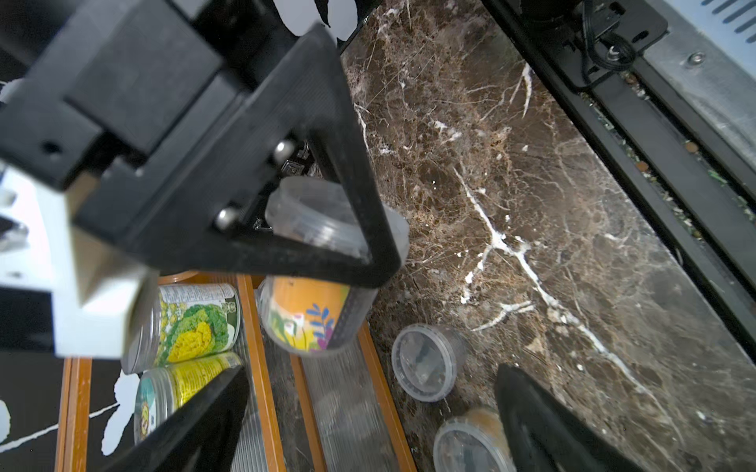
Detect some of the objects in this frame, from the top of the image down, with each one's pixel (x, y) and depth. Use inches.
clear plastic cup: [427, 359], 10.7 in
clear plastic cup: [476, 440], 9.2 in
wooden tray: [71, 451], 7.9 in

